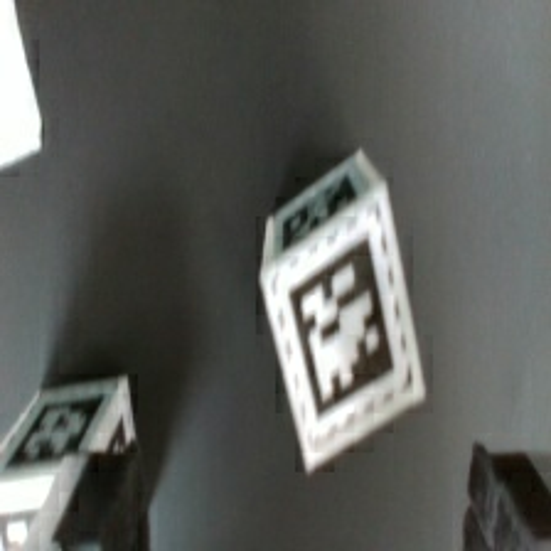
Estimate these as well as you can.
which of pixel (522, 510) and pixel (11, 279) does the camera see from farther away Pixel (11, 279).
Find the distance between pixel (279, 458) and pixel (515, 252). 0.083 metres.
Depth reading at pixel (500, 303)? 0.122 metres.
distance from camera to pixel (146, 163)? 0.116 metres.
